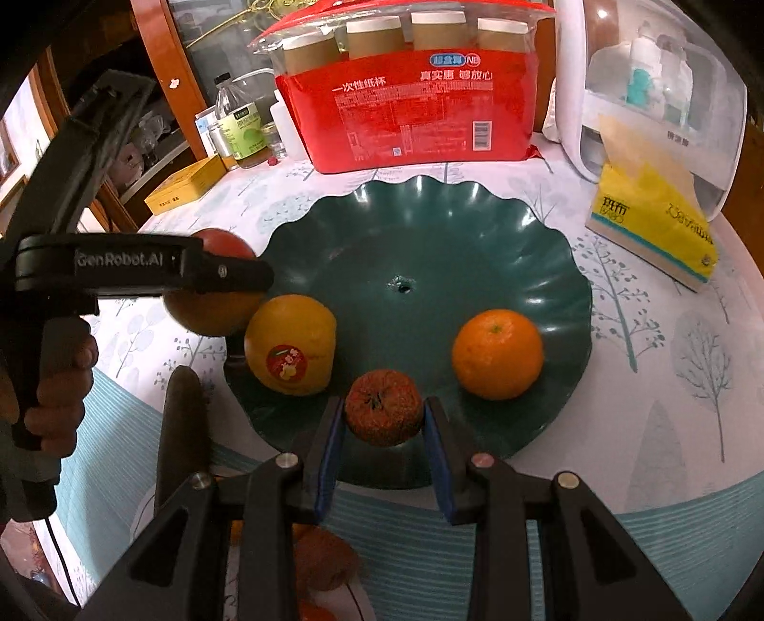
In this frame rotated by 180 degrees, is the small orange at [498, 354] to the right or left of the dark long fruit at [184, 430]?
Left.
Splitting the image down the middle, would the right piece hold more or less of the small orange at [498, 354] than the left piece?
More.
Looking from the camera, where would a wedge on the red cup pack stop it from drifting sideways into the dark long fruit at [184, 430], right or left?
Left.
